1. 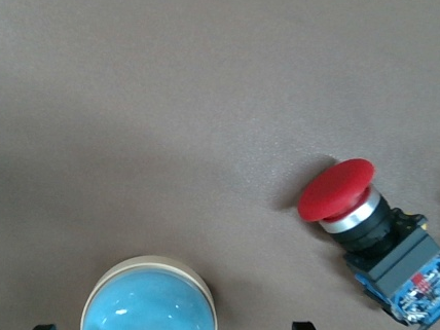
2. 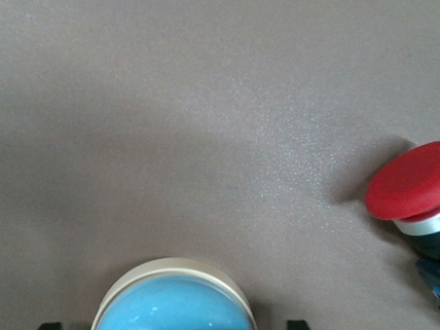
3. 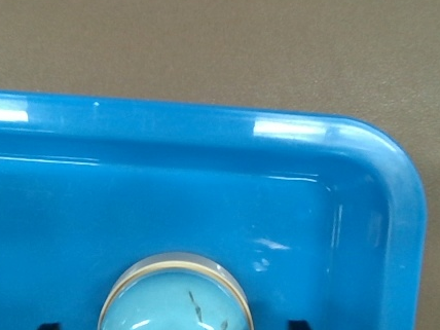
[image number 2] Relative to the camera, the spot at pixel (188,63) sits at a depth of 15.2 cm.
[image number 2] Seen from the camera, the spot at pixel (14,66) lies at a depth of 14.5 cm.
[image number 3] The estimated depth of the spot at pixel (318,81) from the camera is 17.6 cm.
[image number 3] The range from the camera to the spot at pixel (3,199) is 16.4 cm.
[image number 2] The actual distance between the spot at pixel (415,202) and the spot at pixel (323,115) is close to 4.7 cm.
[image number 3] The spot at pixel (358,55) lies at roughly 17.7 cm from the camera.
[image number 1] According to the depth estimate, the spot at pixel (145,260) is 18.7 cm from the camera.
